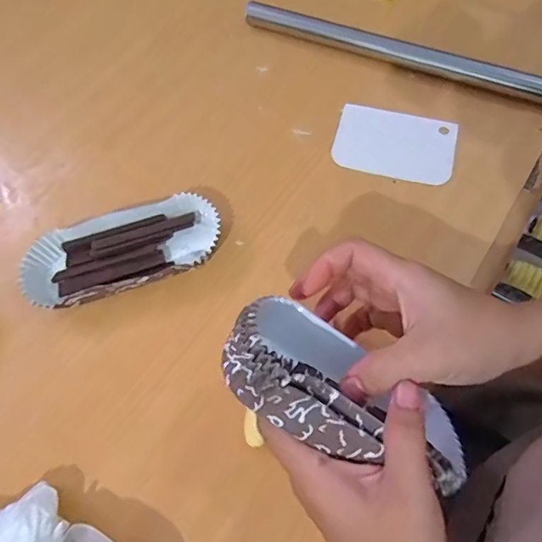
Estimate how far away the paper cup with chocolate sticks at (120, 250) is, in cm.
38.3
